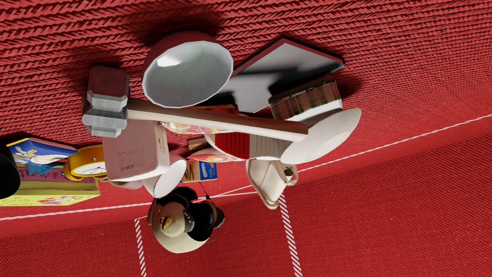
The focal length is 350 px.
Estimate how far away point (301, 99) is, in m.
0.624
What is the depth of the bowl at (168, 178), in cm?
86.2
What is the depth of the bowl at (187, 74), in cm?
40.5
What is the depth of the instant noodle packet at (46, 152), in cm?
64.1
